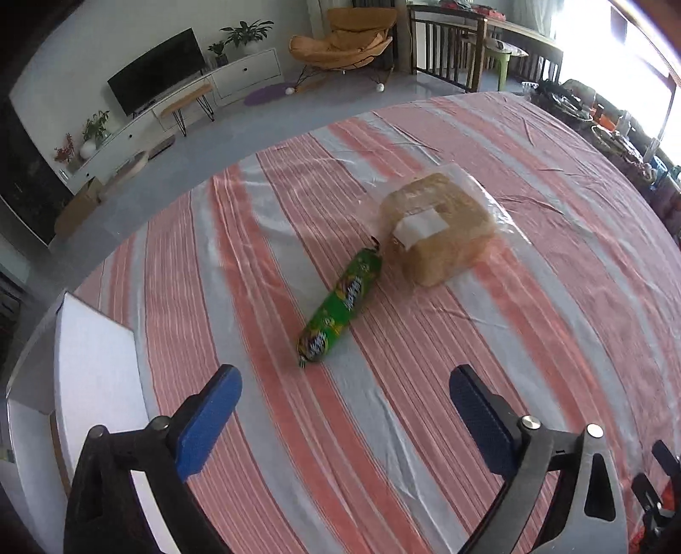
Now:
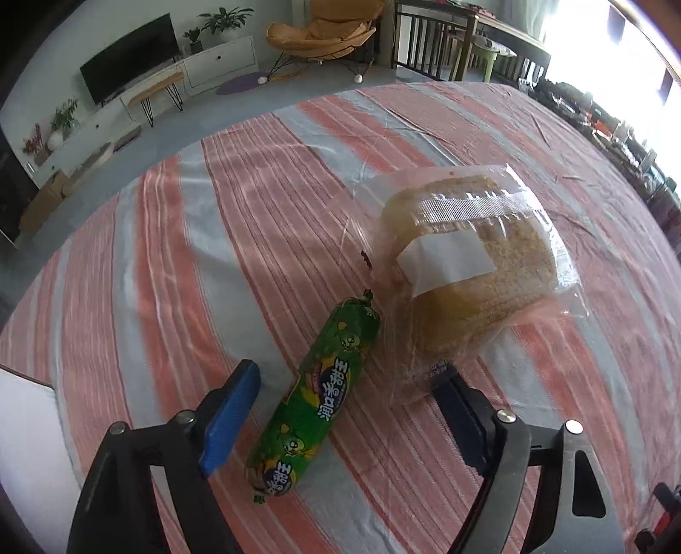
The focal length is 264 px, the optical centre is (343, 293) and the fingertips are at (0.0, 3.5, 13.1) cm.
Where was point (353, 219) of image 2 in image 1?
[366, 207]
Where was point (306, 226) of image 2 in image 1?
[337, 212]
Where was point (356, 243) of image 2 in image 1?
[368, 221]
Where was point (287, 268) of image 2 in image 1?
[327, 236]
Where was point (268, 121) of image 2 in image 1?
[306, 140]
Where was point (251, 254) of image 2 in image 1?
[304, 229]
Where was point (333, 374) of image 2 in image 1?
[354, 283]
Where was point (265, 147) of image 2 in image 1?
[307, 160]
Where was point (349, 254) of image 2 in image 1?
[364, 227]
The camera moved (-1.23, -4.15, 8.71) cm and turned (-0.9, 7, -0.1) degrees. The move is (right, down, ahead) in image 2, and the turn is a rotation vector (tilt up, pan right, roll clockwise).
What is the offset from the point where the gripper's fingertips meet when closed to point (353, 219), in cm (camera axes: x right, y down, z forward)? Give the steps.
In image 1: (366, 207)
Lens distortion: too large to triangulate
Depth ~ 15.9 cm
Right of the camera = (x - centre x) * depth / focal length = (353 - 343) * 15.9 / 264 = 0.6 cm
Down from the camera = (y - centre y) * depth / focal length = (219 - 293) * 15.9 / 264 = -4.5 cm
Offset = (right, down, depth) - fingertips = (0.6, -4.5, 15.9) - (0.0, 3.5, 13.1) = (0.6, -8.0, 2.8) cm
If I closed now, would that point be between the fingertips? no
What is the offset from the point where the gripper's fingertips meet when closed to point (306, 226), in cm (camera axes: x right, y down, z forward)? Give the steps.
In image 1: (337, 212)
Lens distortion: too large to triangulate
Depth ~ 15.7 cm
Right of the camera ~ -2.3 cm
Down from the camera ~ -4.1 cm
Offset = (right, down, depth) - fingertips = (-2.3, -4.1, 15.7) - (0.0, 3.5, 13.1) = (-2.3, -7.6, 2.6) cm
If I closed now, would that point be between the fingertips? no
